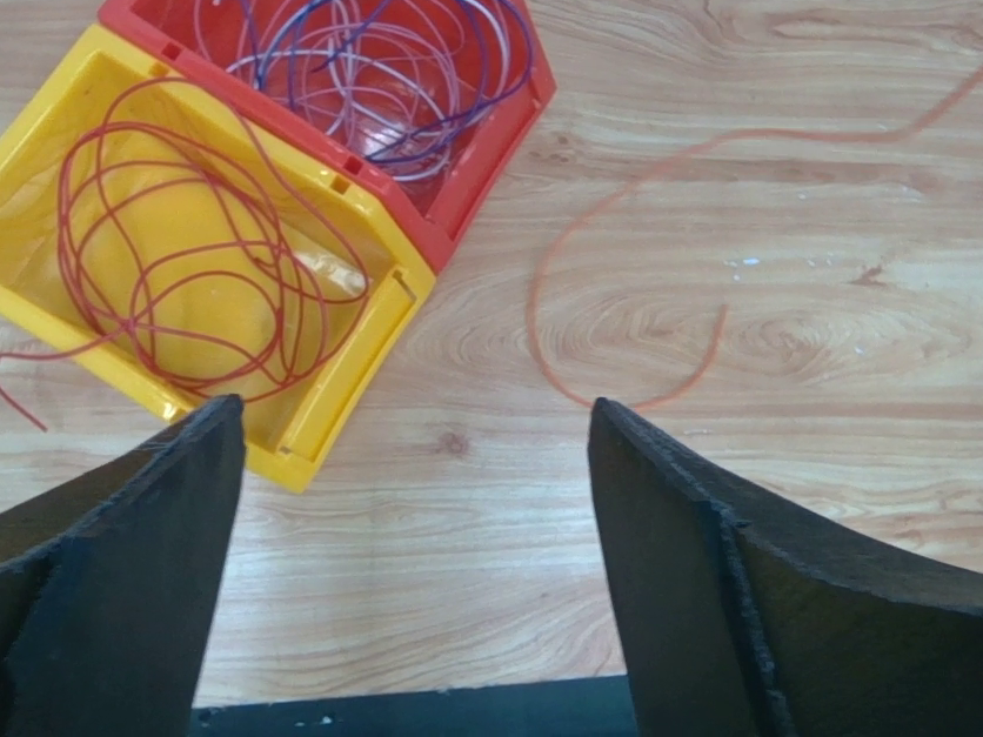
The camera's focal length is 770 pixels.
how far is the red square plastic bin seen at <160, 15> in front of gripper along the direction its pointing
The red square plastic bin seen at <160, 15> is 23.9 cm ahead.

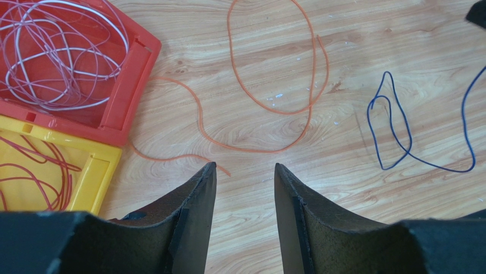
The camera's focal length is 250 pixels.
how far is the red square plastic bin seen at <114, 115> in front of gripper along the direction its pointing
The red square plastic bin seen at <114, 115> is 9.1 cm ahead.

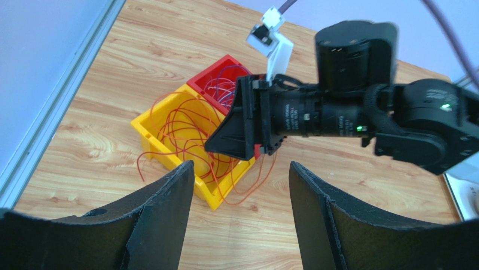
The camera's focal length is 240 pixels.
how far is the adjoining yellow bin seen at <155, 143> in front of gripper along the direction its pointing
The adjoining yellow bin seen at <155, 143> is 13.6 cm ahead.

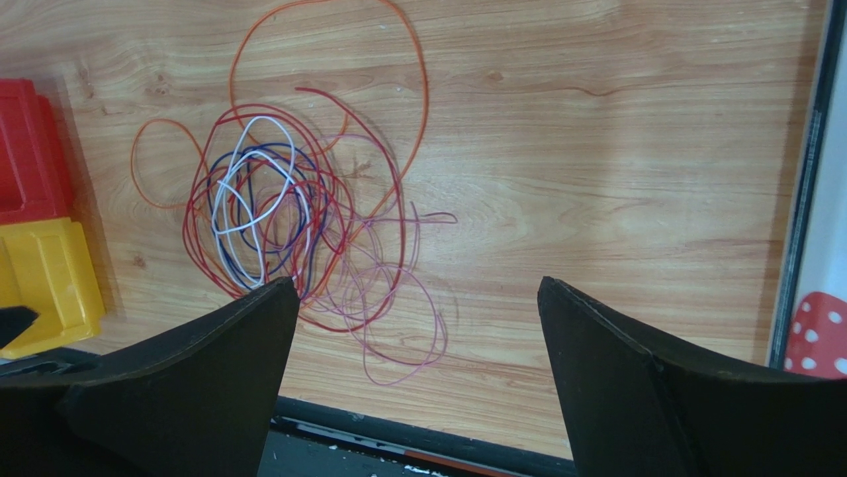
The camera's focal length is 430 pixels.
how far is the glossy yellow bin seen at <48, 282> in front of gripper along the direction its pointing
The glossy yellow bin seen at <48, 282> is 13.7 cm ahead.

